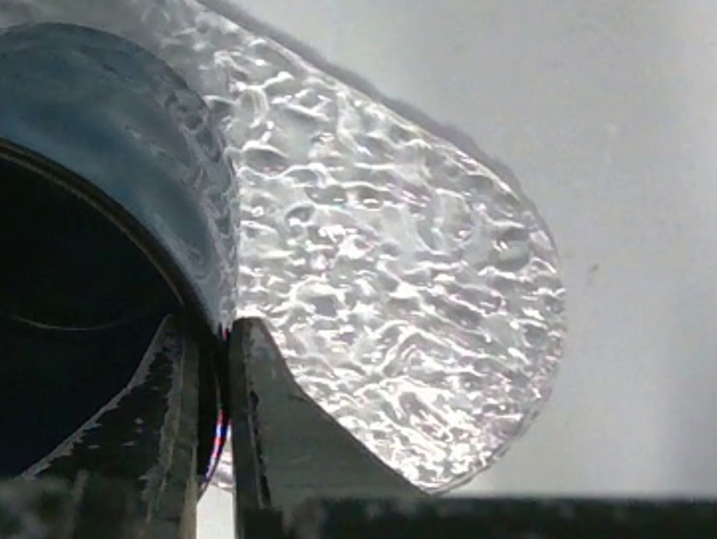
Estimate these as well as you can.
In this picture, how far from the camera is pixel 140,223? Answer in a sentence. Answer: I'd estimate 0.117 metres.
delta depth pixel 481,456 vs pixel 50,434? Tell me briefly. Answer: Estimated 0.082 metres.
Give me the range from the camera to pixel 559,259. Answer in a sentence. Answer: The depth is 0.232 metres.
How far away does pixel 332,233 sit from the point where this was shot? Answer in a sentence. Answer: The camera is 0.222 metres from pixel 332,233.
Find the distance between pixel 50,434 and pixel 306,424. Tell me briefly. Answer: Best guess: 0.097 metres.
distance camera pixel 306,424
Tell me briefly. Answer: Roughly 0.097 metres.
Pixel 487,353 is how far from the camera? Tell me briefly. Answer: 0.241 metres from the camera.
